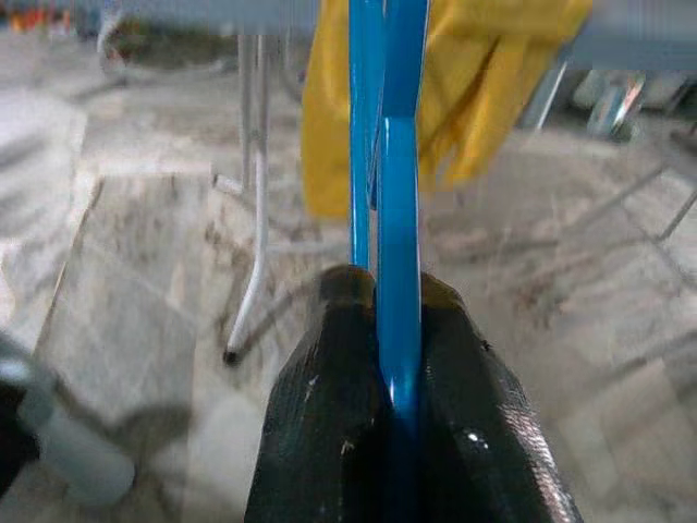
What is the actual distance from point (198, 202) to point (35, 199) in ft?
1.291

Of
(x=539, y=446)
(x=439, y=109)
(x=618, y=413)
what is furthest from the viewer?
(x=618, y=413)

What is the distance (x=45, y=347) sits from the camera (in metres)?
0.865

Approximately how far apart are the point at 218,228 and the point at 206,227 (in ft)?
0.098

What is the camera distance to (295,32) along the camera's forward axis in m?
0.359

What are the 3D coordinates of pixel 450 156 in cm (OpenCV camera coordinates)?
(9.5, -9.9, 42.8)

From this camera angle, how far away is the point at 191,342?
0.909 meters

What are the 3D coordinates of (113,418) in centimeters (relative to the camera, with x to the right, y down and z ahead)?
(-43.2, 29.1, 79.9)

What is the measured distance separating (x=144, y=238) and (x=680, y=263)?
1535 millimetres

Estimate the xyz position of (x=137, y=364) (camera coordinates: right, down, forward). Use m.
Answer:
(-0.420, 0.207, 0.864)

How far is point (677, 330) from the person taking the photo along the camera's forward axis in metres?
1.152

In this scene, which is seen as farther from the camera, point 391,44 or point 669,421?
point 669,421

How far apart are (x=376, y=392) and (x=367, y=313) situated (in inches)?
0.57

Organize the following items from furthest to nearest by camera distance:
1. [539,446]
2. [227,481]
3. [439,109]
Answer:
[227,481] > [439,109] > [539,446]

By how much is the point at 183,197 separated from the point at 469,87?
0.966m

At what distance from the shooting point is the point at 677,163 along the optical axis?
972 mm

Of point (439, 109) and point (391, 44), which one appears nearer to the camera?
point (391, 44)

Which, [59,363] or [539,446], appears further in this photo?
[59,363]

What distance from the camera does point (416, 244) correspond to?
0.069 m

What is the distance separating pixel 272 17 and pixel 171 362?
72.2cm

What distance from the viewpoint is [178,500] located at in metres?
0.743

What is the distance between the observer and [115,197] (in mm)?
1151

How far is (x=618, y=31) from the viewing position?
0.415 metres
